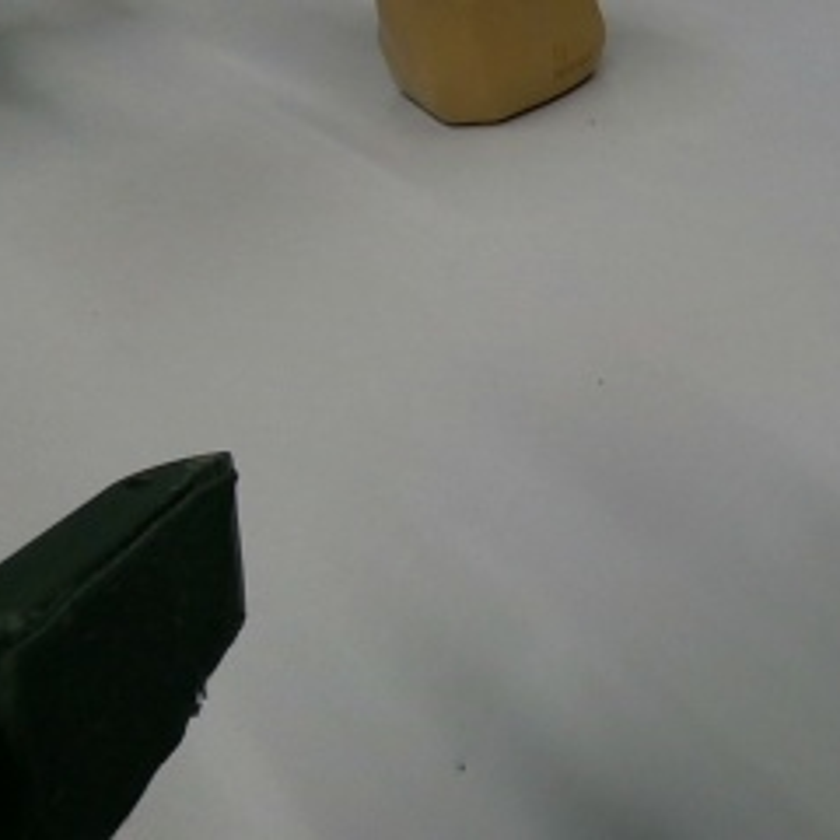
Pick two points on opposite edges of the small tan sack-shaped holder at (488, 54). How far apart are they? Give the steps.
Real size ≈ 7.7 cm
Edge pixels: (390, 63), (596, 63)
Apparent size = 596 − 390 = 206 px
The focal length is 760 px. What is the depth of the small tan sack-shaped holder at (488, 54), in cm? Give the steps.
Distance from the camera = focal length × real size ÷ apparent size = 760 × 7.7 ÷ 206 = 28.4 cm
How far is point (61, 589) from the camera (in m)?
0.062
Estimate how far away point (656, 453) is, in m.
0.178
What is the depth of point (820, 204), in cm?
22.8
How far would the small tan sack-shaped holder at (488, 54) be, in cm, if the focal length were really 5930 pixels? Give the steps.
Distance from the camera = focal length × real size ÷ apparent size = 5930 × 7.7 ÷ 206 = 221.7 cm
